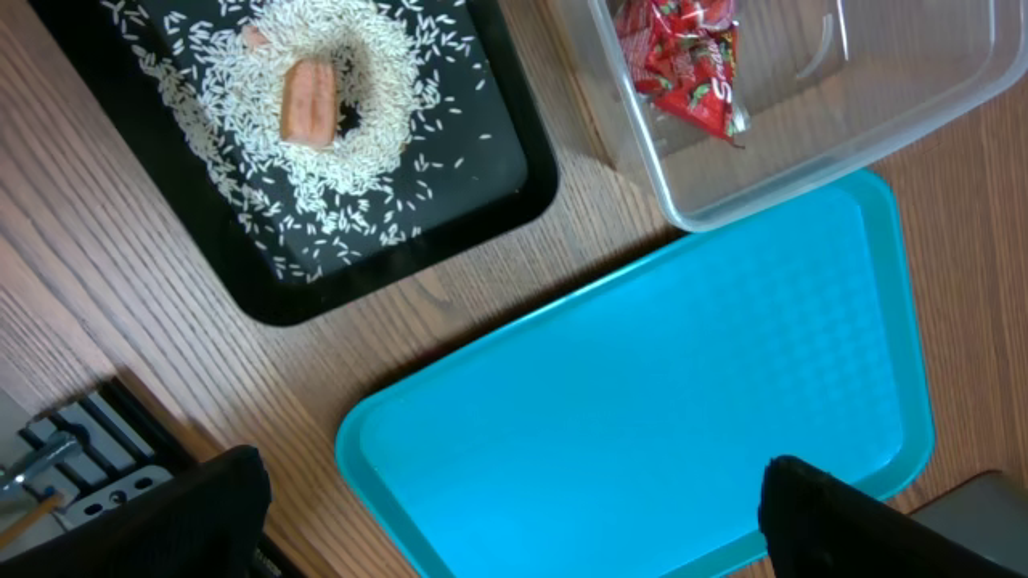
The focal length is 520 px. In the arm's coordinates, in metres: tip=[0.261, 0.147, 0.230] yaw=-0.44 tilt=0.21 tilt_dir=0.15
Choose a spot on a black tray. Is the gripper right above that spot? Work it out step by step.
Black tray: pixel (476, 214)
Going straight down, the gripper lands at: (448, 216)
Error right in the image ≈ 0.016 m
Error up in the image ≈ 0.001 m
Image right, in the arm's axes = (cos(yaw), sin(yaw)) = (cos(-0.44), sin(-0.44)) = (0.905, -0.426)
Image up, in the arm's axes = (-sin(yaw), cos(yaw)) = (0.426, 0.905)
Move = error right × image right + error up × image up = 0.016 × (0.905, -0.426) + 0.001 × (0.426, 0.905) = (0.015, -0.006) m
New position = tip + move = (0.261, 0.147) + (0.015, -0.006) = (0.276, 0.141) m
Distance to move = √(0.015² + (-0.006)²) = 0.016 m
Lined up (within 0.02 m)? 0.016 < 0.02, so yes
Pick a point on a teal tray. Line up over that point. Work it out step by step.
Teal tray: pixel (558, 458)
Going straight down, the gripper lands at: (448, 216)
Error right in the image ≈ 0.075 m
Error up in the image ≈ -0.185 m
Image right, in the arm's axes = (cos(yaw), sin(yaw)) = (cos(-0.44), sin(-0.44)) = (0.905, -0.426)
Image up, in the arm's axes = (-sin(yaw), cos(yaw)) = (0.426, 0.905)
Move = error right × image right + error up × image up = 0.075 × (0.905, -0.426) + (-0.185) × (0.426, 0.905) = (-0.011, -0.199) m
New position = tip + move = (0.261, 0.147) + (-0.011, -0.199) = (0.250, -0.052) m
Distance to move = √((-0.011)² + (-0.199)²) = 0.199 m
Lined up before moving (within 0.02 m)? 0.199 ≥ 0.02, so no
